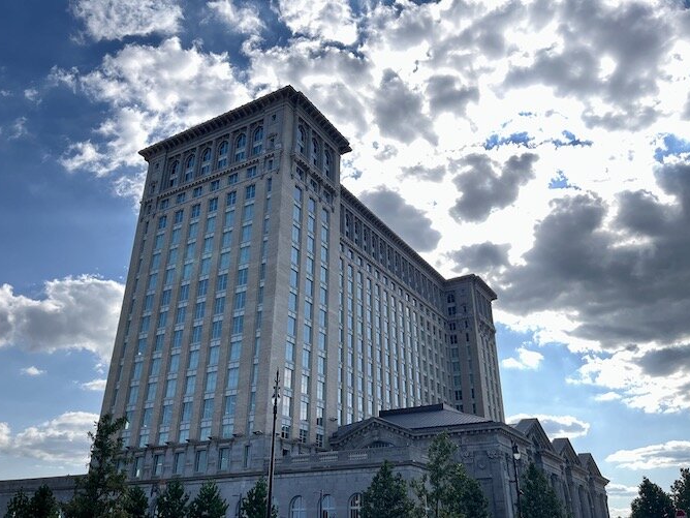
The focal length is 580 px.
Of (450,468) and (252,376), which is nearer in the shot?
(450,468)

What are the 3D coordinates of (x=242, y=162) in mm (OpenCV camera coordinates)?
(-13837, -12926, 77810)

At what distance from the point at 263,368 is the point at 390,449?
1735 cm

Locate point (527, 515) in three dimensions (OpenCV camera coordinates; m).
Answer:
(18.22, 25.62, 57.85)

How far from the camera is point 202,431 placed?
210 ft

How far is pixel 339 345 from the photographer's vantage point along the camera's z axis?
260 feet

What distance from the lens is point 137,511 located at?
1697 inches

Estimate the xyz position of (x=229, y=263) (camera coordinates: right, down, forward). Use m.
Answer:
(-14.37, 0.51, 72.12)

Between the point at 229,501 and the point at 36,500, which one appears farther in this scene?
the point at 229,501

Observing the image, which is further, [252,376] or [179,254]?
[179,254]

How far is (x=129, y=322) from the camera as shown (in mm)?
77809

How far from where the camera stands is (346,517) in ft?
165

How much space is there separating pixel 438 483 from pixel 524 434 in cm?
3265

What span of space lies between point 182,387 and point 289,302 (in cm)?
1611

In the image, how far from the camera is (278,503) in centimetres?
5419

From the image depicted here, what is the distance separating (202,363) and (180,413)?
20.1 feet

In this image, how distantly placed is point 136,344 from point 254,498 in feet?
113

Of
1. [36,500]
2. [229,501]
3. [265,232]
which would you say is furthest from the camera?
[265,232]

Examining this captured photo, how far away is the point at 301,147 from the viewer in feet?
261

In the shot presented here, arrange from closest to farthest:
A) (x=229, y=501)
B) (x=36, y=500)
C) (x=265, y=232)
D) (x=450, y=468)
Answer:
(x=36, y=500), (x=450, y=468), (x=229, y=501), (x=265, y=232)

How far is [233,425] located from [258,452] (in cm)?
488

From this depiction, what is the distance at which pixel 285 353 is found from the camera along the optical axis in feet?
212

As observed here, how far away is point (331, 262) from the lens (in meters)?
78.2
